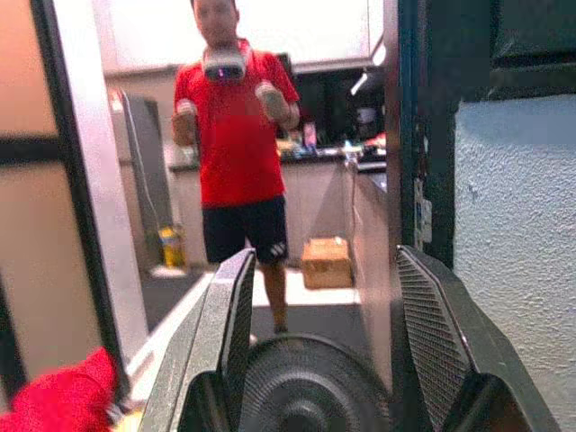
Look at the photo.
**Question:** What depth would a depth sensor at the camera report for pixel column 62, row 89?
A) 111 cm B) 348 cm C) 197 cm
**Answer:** A) 111 cm

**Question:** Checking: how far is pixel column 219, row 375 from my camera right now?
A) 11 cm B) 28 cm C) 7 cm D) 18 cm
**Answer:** C) 7 cm

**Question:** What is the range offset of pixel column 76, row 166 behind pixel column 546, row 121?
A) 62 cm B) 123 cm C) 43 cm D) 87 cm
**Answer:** D) 87 cm

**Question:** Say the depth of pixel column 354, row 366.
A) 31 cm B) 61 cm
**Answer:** B) 61 cm

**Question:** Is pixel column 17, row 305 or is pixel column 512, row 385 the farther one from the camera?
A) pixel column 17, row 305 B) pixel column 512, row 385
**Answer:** A) pixel column 17, row 305

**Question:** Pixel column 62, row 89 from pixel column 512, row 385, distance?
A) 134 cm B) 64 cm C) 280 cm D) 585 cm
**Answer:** A) 134 cm

